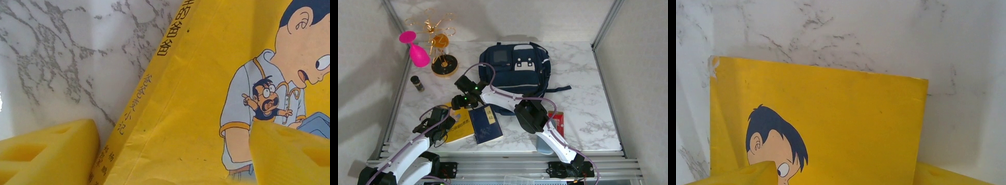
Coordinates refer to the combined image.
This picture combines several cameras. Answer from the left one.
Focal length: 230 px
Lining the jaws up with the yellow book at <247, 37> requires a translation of 3 centimeters to the right and 4 centimeters up.
